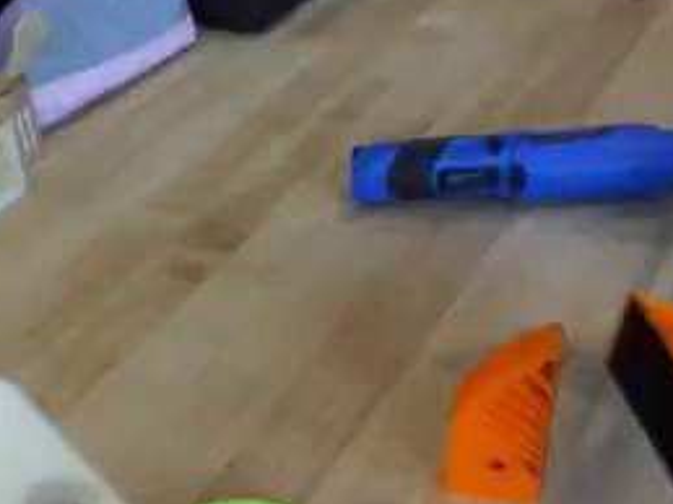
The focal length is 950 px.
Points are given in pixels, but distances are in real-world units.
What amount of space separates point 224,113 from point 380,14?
0.726ft

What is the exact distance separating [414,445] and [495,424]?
60 mm

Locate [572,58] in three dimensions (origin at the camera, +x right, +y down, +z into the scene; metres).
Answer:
(0.184, -0.153, 0.799)

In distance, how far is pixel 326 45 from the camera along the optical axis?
83.8 cm

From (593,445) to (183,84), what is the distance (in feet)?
1.539

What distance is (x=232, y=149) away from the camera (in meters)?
0.693

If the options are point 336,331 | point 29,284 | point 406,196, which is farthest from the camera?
point 406,196

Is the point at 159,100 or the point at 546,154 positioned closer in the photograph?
the point at 546,154

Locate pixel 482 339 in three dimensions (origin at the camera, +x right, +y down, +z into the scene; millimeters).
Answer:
(75, 46, 520)

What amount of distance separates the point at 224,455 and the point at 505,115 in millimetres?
378

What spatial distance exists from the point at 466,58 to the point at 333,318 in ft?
1.153

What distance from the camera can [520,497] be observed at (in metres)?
0.428

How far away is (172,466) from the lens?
1.452 ft

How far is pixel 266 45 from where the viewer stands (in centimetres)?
84.3

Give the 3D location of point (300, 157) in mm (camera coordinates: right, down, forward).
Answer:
(-27, -68, 683)

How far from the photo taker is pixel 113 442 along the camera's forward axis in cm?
45.5

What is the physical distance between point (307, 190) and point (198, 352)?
0.568 feet

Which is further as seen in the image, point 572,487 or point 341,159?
point 341,159

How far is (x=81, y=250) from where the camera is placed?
59.1 cm

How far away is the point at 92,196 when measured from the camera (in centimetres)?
64.7

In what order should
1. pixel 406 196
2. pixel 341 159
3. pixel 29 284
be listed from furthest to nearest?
pixel 341 159, pixel 406 196, pixel 29 284

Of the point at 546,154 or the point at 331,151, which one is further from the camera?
the point at 331,151

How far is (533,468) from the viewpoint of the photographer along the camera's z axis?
0.420m
